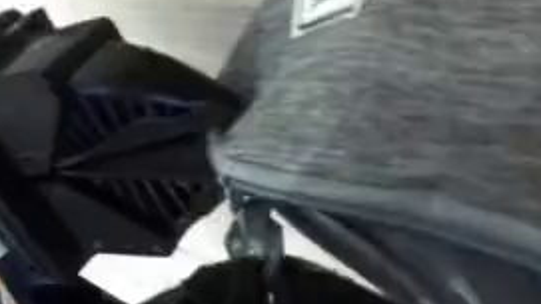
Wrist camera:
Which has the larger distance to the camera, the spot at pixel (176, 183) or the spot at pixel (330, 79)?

spot at pixel (176, 183)

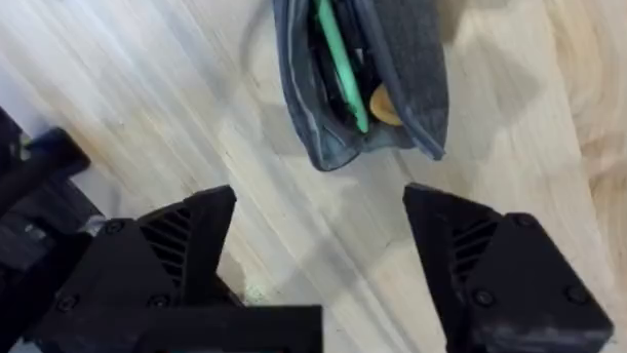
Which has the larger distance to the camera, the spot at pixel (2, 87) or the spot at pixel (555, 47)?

spot at pixel (2, 87)

